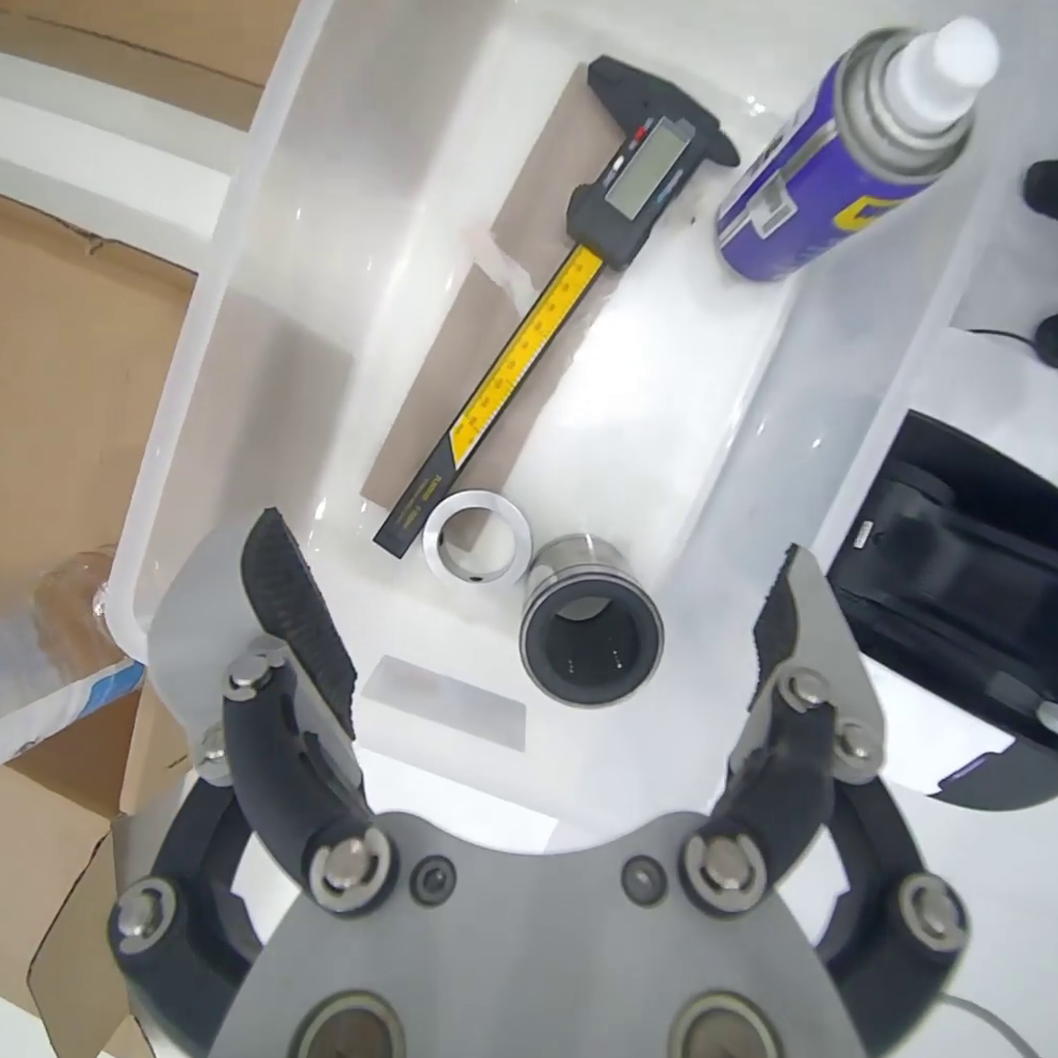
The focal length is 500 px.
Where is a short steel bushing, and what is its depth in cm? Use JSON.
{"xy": [591, 632], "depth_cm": 19.7}
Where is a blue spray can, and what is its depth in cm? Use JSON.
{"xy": [840, 165], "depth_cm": 13.3}
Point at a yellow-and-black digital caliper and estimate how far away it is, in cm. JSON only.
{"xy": [548, 321], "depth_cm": 21.5}
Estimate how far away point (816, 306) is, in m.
0.212
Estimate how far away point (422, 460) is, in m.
0.232
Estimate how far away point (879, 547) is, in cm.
72.1
